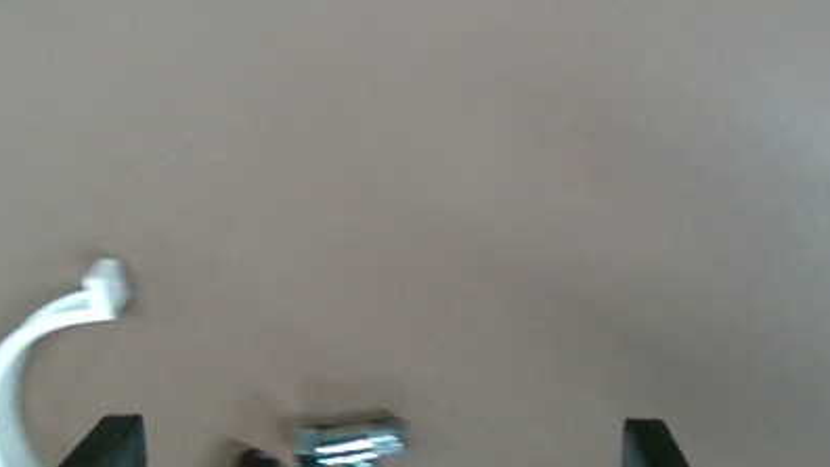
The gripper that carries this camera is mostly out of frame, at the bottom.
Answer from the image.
Between the small metal fitting at pixel x=346, y=447 and the white curved clip at pixel x=11, y=463, the closer to the fingers is the small metal fitting.
